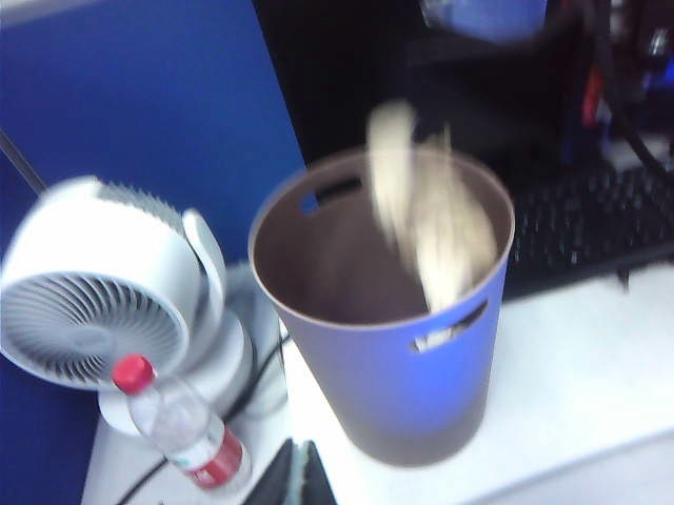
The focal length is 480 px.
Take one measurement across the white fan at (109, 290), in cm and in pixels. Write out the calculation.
Actual span ~ 31.4 cm
Edges: (17, 231), (247, 378)
Span in pixels = sqrt((247 - 17)**2 + (378 - 231)**2) = 273 px
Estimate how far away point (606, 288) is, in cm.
58.8
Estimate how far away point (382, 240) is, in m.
0.49
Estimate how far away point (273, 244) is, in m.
0.41
